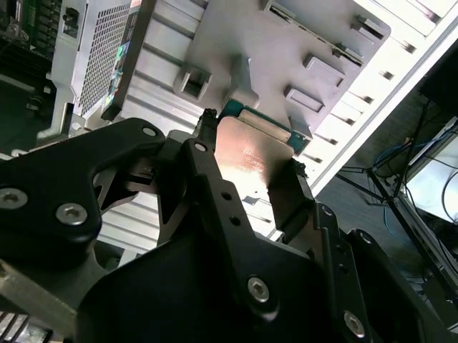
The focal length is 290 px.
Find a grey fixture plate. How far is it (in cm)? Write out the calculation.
Location: (234, 28)
Edge pixels: (196, 35), (360, 72)
Apparent size = √((360 - 196)² + (72 - 35)²) = 168 px
Actual size ≈ 22.3 cm
Distance = focal length · actual size / apparent size = 290 · 22.3 / 168 = 38.5 cm
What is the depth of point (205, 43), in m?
0.366
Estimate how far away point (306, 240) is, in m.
0.105
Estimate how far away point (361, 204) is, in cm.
162.9
